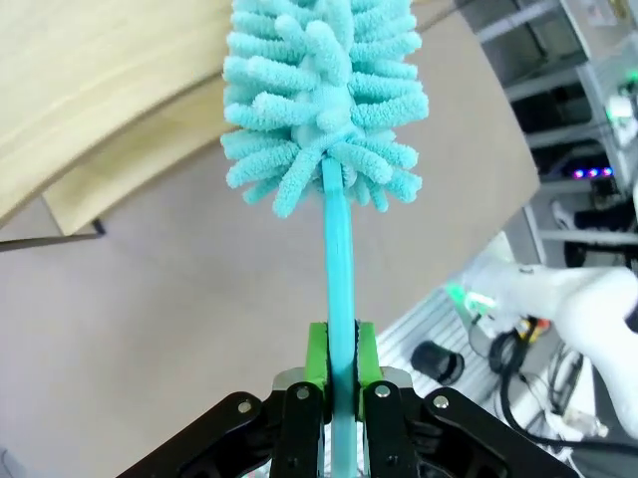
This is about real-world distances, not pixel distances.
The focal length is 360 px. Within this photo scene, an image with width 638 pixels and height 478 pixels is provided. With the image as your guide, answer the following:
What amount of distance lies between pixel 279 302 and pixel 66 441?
432 mm

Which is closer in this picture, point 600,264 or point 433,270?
point 433,270

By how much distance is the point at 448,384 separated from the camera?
724 millimetres

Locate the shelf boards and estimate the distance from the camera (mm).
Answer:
(90, 79), 135 mm

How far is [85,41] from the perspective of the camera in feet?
0.428

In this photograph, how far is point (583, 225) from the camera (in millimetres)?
1840

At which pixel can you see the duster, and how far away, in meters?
(325, 90), 0.123 meters

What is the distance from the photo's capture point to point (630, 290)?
499 millimetres

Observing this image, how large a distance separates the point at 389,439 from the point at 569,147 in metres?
2.383

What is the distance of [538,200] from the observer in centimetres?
197.2

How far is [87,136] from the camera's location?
5.42 inches

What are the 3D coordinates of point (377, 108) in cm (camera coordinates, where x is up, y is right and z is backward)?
(5.3, 2.2, -13.3)

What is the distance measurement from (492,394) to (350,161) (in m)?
1.024

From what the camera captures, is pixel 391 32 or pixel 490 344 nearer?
pixel 391 32

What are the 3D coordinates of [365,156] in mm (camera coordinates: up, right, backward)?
(31, 16, -126)

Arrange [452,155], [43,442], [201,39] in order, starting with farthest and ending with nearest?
1. [452,155]
2. [43,442]
3. [201,39]

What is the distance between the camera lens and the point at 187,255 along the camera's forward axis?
478 millimetres

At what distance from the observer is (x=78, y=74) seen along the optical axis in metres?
0.132

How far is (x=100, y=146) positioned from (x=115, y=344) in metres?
0.398
